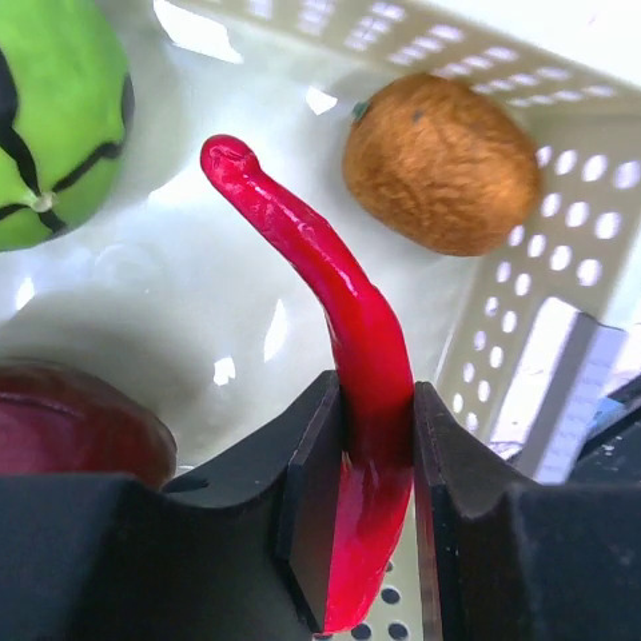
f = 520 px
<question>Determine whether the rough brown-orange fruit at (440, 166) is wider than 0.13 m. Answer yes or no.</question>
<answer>no</answer>
